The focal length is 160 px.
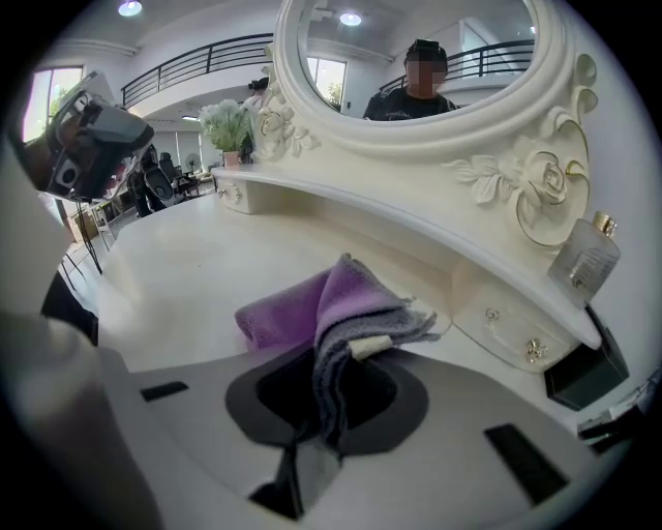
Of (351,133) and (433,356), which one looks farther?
(351,133)

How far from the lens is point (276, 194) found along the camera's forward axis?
32.2cm

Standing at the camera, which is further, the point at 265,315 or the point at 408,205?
the point at 408,205

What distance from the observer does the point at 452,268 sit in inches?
8.13

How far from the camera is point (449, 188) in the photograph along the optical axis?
0.170 meters

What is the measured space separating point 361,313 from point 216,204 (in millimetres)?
456

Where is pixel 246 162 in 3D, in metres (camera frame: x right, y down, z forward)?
(-0.249, -0.300, 0.386)

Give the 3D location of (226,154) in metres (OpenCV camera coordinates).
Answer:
(-0.302, -0.313, 0.349)

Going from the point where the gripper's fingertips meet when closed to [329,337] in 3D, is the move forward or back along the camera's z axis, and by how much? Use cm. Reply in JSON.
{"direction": "back", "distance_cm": 2.5}

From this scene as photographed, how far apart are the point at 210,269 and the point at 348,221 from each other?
0.787ft

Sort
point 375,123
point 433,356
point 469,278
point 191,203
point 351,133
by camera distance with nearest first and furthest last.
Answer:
point 433,356
point 469,278
point 375,123
point 351,133
point 191,203

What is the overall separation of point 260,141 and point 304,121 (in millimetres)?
165

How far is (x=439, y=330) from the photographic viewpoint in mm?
137

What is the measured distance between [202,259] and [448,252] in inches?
14.11

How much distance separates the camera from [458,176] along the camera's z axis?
0.156m

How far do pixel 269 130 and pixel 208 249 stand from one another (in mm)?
294

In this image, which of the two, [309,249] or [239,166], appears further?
[239,166]

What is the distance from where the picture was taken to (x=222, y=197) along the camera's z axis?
303mm

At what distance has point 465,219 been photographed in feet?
0.556

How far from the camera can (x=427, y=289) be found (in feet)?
0.603

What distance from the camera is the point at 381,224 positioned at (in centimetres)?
25.5

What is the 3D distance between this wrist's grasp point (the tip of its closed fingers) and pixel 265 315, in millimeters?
47

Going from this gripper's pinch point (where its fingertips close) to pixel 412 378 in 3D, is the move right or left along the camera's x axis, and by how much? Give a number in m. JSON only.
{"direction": "right", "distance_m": 0.042}

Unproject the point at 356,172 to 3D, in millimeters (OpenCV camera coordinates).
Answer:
(44, -152, 239)

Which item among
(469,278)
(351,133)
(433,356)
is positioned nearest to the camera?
(433,356)

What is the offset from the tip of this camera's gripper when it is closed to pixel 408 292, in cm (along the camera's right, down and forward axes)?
(10.2, -1.7, 7.0)

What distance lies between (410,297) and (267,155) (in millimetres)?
438
